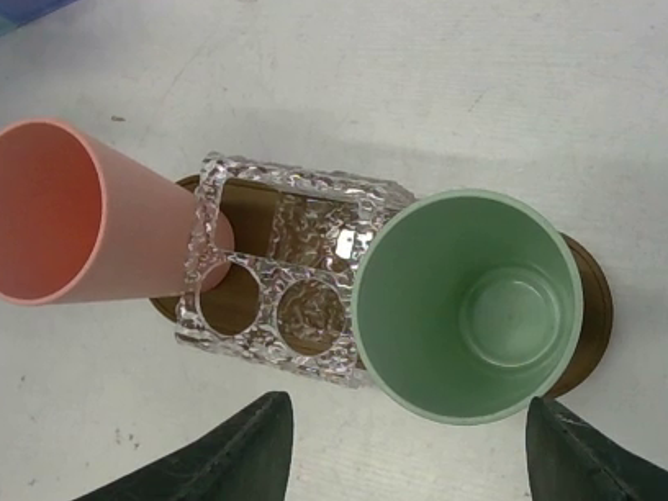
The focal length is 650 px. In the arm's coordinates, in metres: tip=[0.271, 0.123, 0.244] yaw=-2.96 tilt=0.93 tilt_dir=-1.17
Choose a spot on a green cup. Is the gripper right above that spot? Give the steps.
Green cup: pixel (467, 290)
Spot straight below the gripper: (515, 377)
Gap right in the image: about -0.031 m
Gap up in the image: about 0.048 m
Image right, in the arm's axes = (cos(yaw), sin(yaw)) = (cos(-2.96), sin(-2.96)) = (-0.984, -0.181)
Image up, in the arm's axes = (-sin(yaw), cos(yaw)) = (0.181, -0.984)
Move = gap right * image right + gap up * image up = -0.031 * (-0.984, -0.181) + 0.048 * (0.181, -0.984) = (0.039, -0.042) m
Target = tip + move = (0.271, 0.123) + (0.039, -0.042) = (0.310, 0.081) m
Distance to move = sqrt(0.039^2 + (-0.042)^2) = 0.057 m
Lined up (within 0.02 m)? 0.057 >= 0.02, so no
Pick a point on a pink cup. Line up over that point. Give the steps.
Pink cup: pixel (67, 223)
Spot straight below the gripper: (515, 377)
Gap right in the image: about -0.243 m
Gap up in the image: about 0.083 m
Image right, in the arm's axes = (cos(yaw), sin(yaw)) = (cos(-2.96), sin(-2.96)) = (-0.984, -0.181)
Image up, in the arm's axes = (-sin(yaw), cos(yaw)) = (0.181, -0.984)
Move = gap right * image right + gap up * image up = -0.243 * (-0.984, -0.181) + 0.083 * (0.181, -0.984) = (0.254, -0.038) m
Target = tip + move = (0.271, 0.123) + (0.254, -0.038) = (0.525, 0.085) m
Distance to move = sqrt(0.254^2 + (-0.038)^2) = 0.257 m
Lined up before the move (within 0.02 m)? 0.257 >= 0.02, so no
